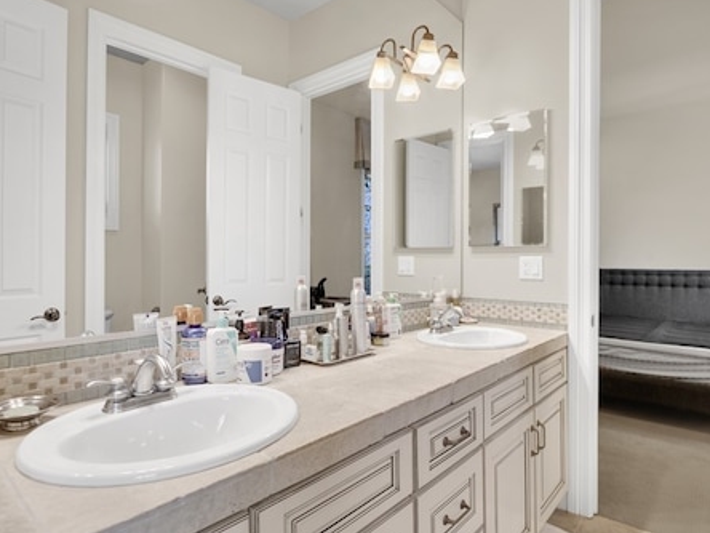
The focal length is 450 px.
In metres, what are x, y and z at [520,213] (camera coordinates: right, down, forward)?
(0.78, -0.25, 2.10)

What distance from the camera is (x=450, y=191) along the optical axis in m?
2.28

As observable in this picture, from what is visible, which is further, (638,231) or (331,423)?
(638,231)

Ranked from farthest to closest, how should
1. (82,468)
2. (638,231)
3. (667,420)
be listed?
1. (638,231)
2. (667,420)
3. (82,468)

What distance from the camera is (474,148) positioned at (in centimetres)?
224

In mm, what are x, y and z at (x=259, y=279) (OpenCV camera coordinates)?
(-312, 40, 1464)

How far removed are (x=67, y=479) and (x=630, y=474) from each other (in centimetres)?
267

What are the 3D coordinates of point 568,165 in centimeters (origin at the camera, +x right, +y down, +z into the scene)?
(94, -45, 195)

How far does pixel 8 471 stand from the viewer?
2.27 ft

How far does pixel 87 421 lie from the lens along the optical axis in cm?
85

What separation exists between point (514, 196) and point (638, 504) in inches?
61.0

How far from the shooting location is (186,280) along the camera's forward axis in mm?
1242

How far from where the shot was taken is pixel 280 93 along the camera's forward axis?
4.94 ft

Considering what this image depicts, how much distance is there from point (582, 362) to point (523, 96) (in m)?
1.24

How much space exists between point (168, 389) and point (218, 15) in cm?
105

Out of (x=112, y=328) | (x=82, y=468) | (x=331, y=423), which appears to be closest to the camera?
(x=82, y=468)

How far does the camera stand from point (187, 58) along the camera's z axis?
1225 millimetres

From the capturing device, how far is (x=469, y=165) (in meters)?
2.25

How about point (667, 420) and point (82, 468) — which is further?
point (667, 420)

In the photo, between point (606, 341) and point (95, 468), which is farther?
point (606, 341)

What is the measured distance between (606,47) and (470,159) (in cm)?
193

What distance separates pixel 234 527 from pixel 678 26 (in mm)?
3785

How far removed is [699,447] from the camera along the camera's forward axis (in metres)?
2.68
